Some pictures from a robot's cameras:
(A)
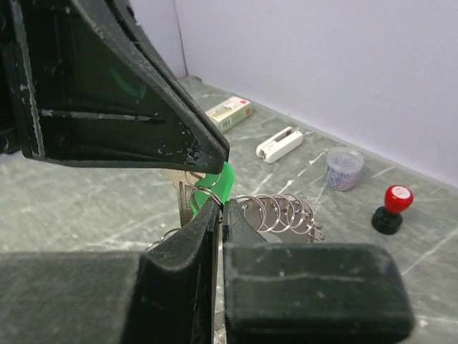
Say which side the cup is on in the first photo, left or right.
Right
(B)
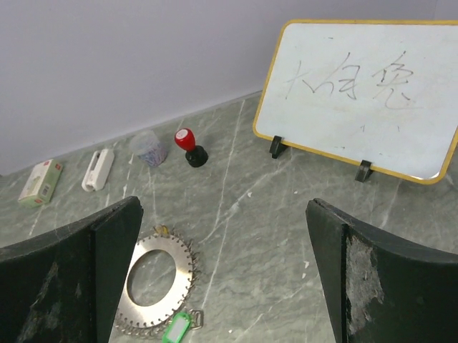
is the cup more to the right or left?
Left
